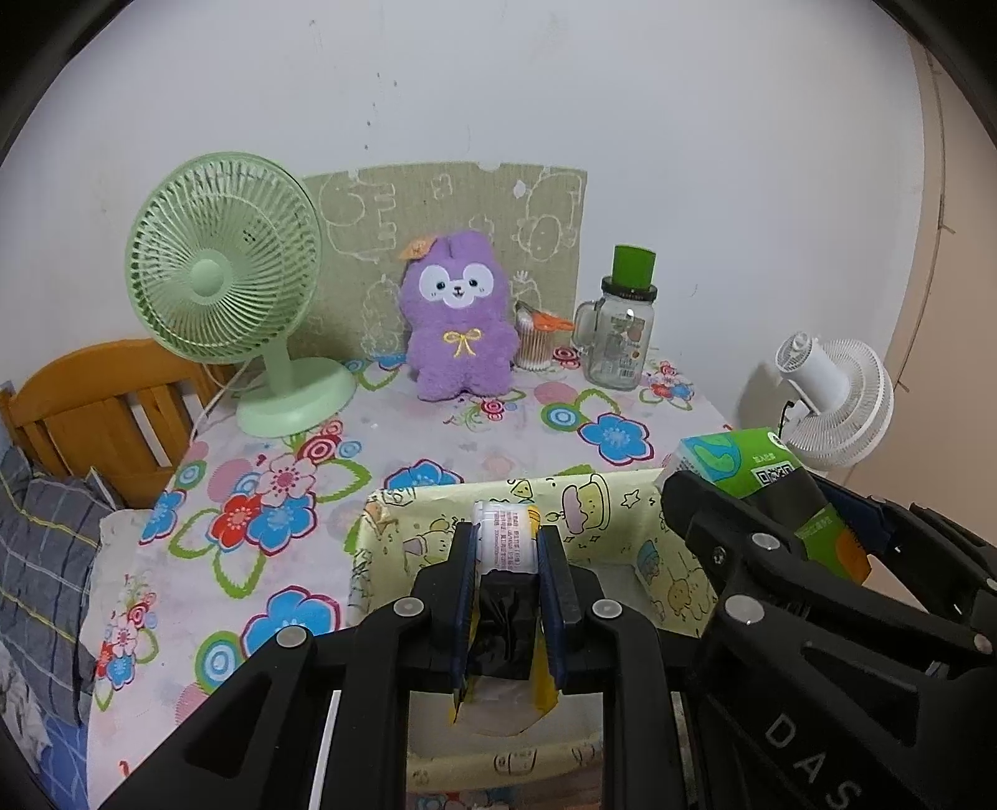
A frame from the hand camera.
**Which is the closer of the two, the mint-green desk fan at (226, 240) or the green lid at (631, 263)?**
The mint-green desk fan

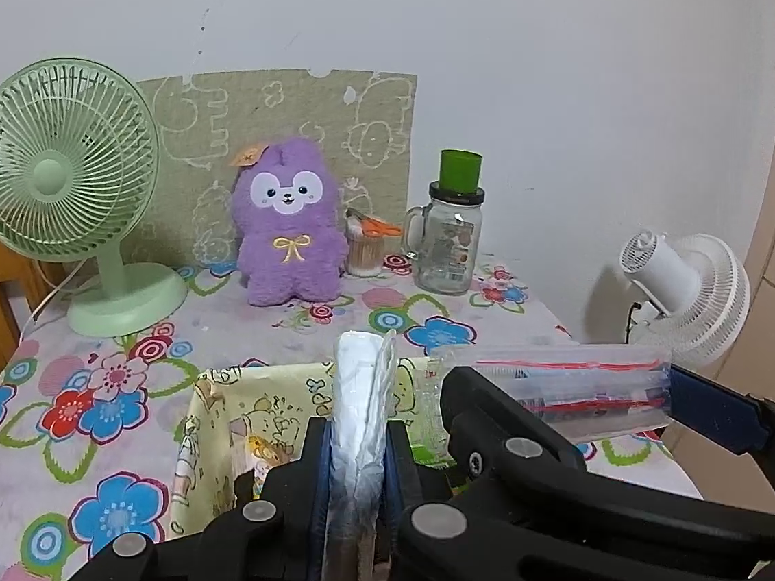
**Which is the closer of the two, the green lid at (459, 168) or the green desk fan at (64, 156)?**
The green desk fan

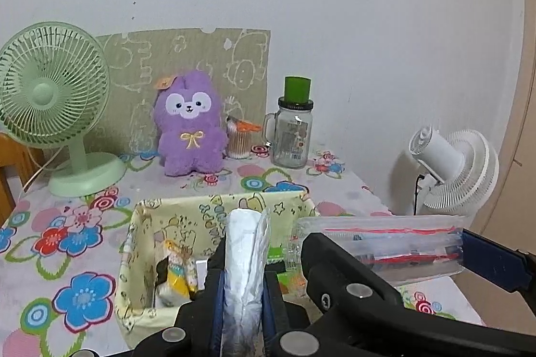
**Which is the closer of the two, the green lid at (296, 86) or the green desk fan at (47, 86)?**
The green desk fan

